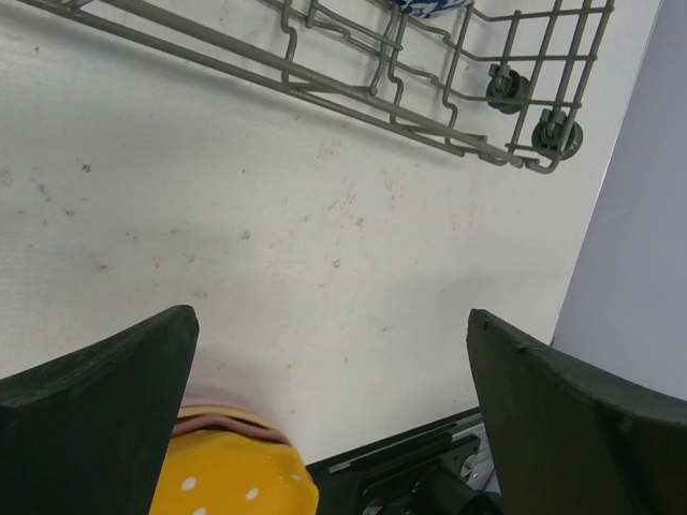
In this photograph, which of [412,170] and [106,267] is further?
[412,170]

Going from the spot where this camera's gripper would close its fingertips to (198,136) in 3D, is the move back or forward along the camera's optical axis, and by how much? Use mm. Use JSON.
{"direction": "forward", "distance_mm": 98}

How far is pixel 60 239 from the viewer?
22.0cm

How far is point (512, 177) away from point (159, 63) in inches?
13.14

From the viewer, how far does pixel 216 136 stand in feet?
0.832

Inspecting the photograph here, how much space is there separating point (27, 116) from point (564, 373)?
0.738ft

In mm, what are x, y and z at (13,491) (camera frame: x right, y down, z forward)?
(-49, 35, 68)

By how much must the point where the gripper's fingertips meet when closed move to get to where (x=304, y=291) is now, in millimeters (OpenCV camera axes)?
(-23, 5, 175)

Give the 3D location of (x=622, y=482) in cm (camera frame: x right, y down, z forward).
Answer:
(3.9, 3.1, 6.3)

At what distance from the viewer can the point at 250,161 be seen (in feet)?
0.888

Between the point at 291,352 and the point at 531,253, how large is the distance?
0.314 m

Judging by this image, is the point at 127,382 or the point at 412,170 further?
the point at 412,170

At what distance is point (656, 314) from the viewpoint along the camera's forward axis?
0.598 meters

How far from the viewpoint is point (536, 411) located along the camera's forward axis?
92 mm

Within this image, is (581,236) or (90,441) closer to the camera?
(90,441)

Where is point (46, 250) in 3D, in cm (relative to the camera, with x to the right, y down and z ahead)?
(-14.0, -0.3, 21.8)

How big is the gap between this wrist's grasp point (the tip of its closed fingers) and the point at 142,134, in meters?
0.147

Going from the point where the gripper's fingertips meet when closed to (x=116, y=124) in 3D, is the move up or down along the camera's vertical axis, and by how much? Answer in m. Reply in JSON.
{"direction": "up", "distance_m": 0.082}

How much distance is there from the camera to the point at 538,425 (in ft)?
0.300

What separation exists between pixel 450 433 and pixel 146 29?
48.2cm

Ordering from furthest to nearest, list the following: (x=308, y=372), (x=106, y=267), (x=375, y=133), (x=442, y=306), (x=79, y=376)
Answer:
(x=442, y=306) → (x=308, y=372) → (x=375, y=133) → (x=106, y=267) → (x=79, y=376)

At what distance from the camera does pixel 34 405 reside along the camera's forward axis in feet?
0.238

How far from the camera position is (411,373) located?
17.21 inches

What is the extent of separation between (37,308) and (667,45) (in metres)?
0.735

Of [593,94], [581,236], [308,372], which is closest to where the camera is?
[308,372]

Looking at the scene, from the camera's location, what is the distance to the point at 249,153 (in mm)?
268

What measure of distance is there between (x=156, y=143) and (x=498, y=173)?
30.8cm
